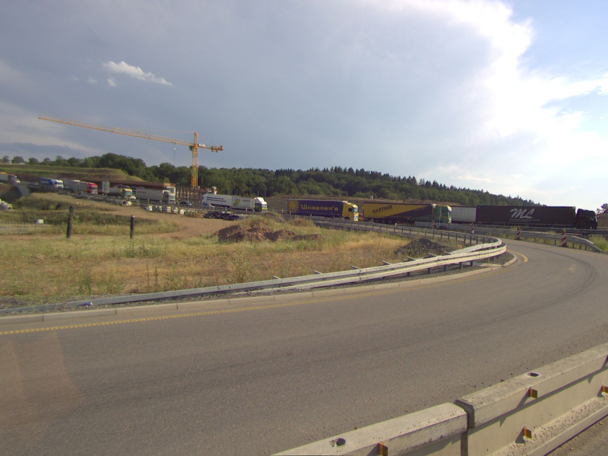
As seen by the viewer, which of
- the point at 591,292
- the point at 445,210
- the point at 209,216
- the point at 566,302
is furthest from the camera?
the point at 209,216

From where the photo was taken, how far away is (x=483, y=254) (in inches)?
709

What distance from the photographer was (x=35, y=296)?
271 inches

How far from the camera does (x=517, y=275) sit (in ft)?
40.6

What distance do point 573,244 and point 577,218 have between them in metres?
31.3

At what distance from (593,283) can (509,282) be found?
245cm

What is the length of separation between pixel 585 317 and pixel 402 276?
4.95 meters

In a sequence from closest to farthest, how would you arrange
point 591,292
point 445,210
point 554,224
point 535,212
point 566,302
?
point 566,302 < point 591,292 < point 554,224 < point 535,212 < point 445,210

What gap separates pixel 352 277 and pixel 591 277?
335 inches

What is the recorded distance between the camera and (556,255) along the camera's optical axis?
20634 mm

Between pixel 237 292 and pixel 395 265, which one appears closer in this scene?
pixel 237 292

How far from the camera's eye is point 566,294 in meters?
8.85

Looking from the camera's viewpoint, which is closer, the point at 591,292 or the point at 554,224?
the point at 591,292

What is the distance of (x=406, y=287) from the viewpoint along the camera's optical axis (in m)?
9.85

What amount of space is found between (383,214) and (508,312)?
6605cm

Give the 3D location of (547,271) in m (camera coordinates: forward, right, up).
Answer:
(13.66, 9.03, -1.55)

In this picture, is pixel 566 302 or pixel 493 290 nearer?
pixel 566 302

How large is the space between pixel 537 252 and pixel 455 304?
1938 centimetres

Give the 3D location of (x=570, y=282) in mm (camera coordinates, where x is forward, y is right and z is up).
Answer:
(10975, 7968, -1559)

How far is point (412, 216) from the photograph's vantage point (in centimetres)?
6590

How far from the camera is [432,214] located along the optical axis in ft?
218

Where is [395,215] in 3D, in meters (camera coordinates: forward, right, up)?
(70.58, 17.35, 2.25)

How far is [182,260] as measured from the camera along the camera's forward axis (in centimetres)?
1511
